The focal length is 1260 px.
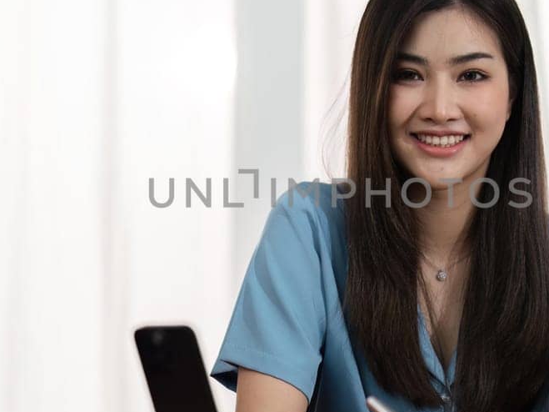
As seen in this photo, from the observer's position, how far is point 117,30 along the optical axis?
3.64 metres

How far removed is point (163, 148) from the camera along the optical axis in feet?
11.9

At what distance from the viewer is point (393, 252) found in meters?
1.78

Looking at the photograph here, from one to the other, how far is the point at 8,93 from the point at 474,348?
2.28 meters

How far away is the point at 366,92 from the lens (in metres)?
1.82

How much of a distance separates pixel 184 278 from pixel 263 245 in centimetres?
181

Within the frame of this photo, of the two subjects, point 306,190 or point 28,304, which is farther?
point 28,304

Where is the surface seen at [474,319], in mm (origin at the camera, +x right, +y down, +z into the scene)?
(277, 156, 1734)

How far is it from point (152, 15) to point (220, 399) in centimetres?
112

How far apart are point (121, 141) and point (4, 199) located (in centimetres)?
37

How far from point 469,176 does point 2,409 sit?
210cm

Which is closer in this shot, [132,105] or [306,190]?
[306,190]

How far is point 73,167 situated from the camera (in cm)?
364

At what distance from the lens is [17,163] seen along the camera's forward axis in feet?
12.0

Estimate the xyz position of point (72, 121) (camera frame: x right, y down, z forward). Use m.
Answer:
(-0.58, -0.24, 3.65)

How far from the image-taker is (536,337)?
171cm

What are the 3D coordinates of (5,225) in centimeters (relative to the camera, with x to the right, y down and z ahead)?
(-77, 6, 363)

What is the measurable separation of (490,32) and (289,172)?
1.76 m

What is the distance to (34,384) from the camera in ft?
11.8

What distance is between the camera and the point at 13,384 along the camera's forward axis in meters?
3.60

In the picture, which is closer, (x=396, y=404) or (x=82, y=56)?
(x=396, y=404)
